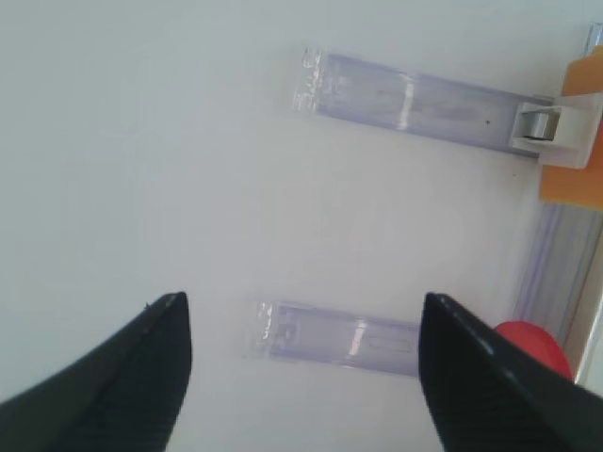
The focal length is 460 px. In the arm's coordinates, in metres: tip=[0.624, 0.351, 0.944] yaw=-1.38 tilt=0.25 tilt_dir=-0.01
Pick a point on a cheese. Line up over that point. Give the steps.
Cheese: at (584, 123)
Spot straight below the gripper: (288, 219)
Error right in the image ≈ 0.149 m
Error up in the image ≈ 0.055 m
Image right, in the arm's axes = (cos(yaw), sin(yaw)) = (cos(-1.38), sin(-1.38)) = (0.190, -0.982)
Image up, in the arm's axes = (-sin(yaw), cos(yaw)) = (0.982, 0.190)
Move = error right × image right + error up × image up = 0.149 × (0.190, -0.982) + 0.055 × (0.982, 0.190) = (0.082, -0.136) m
Goal = tip + move = (0.624, 0.351) + (0.082, -0.136) = (0.706, 0.215) m
Length of the move = √(0.082² + (-0.136)²) = 0.159 m
Lined up before the move (within 0.02 m)? 0.159 ≥ 0.02, so no
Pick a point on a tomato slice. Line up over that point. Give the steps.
Tomato slice: at (542, 349)
Spot straight below the gripper: (288, 219)
Error right in the image ≈ 0.129 m
Error up in the image ≈ -0.061 m
Image right, in the arm's axes = (cos(yaw), sin(yaw)) = (cos(-1.38), sin(-1.38)) = (0.190, -0.982)
Image up, in the arm's axes = (-sin(yaw), cos(yaw)) = (0.982, 0.190)
Move = error right × image right + error up × image up = 0.129 × (0.190, -0.982) + (-0.061) × (0.982, 0.190) = (-0.035, -0.138) m
Goal = tip + move = (0.624, 0.351) + (-0.035, -0.138) = (0.589, 0.213) m
Length of the move = √((-0.035)² + (-0.138)²) = 0.142 m
Lined up before the move (within 0.02 m)? 0.142 ≥ 0.02, so no
